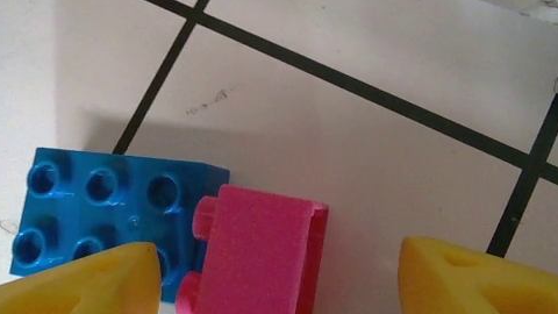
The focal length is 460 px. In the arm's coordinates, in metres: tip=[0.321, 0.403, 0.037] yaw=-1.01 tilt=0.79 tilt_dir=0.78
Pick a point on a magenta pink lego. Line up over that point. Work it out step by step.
Magenta pink lego: at (248, 305)
Going straight down, the gripper lands at: (277, 265)
Gap right in the picture ≈ -0.004 m
Gap up in the picture ≈ -0.007 m
Picture right, in the arm's axes = (cos(yaw), sin(yaw)) = (cos(-1.01), sin(-1.01)) = (0.532, -0.847)
Picture up, in the arm's axes = (-sin(yaw), cos(yaw)) = (0.847, 0.532)
Move = gap right * picture right + gap up * picture up = -0.004 * (0.532, -0.847) + (-0.007) * (0.847, 0.532) = (-0.008, 0.000) m
Goal = tip + move = (0.321, 0.403) + (-0.008, 0.000) = (0.313, 0.403) m
Length of the move = sqrt((-0.008)^2 + 0.000^2) = 0.008 m
Already lined up (within 0.02 m)? 0.008 < 0.02, so yes
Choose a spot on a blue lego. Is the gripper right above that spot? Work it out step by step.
Blue lego: at (90, 201)
Going straight down, the gripper lands at: (277, 265)
Gap right in the picture ≈ -0.044 m
Gap up in the picture ≈ 0.014 m
Picture right, in the arm's axes = (cos(yaw), sin(yaw)) = (cos(-1.01), sin(-1.01)) = (0.532, -0.847)
Picture up, in the arm's axes = (-sin(yaw), cos(yaw)) = (0.847, 0.532)
Move = gap right * picture right + gap up * picture up = -0.044 * (0.532, -0.847) + 0.014 * (0.847, 0.532) = (-0.012, 0.045) m
Goal = tip + move = (0.321, 0.403) + (-0.012, 0.045) = (0.309, 0.448) m
Length of the move = sqrt((-0.012)^2 + 0.045^2) = 0.047 m
Lined up (within 0.02 m)? 0.047 >= 0.02, so no
